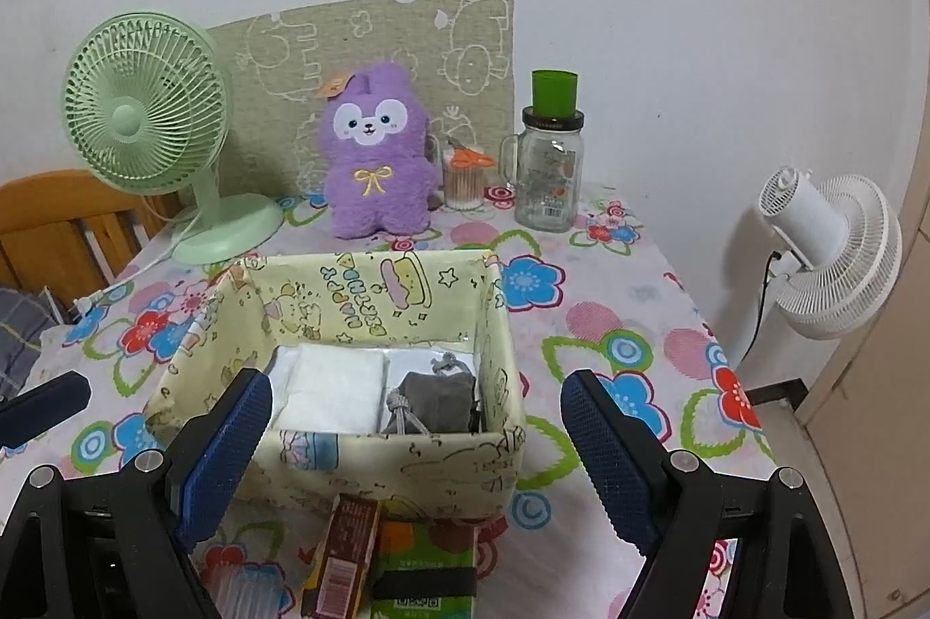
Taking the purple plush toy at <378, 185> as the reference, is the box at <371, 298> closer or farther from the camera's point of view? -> closer
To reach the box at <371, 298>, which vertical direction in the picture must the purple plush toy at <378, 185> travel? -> down
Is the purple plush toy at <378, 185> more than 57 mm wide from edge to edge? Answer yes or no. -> yes
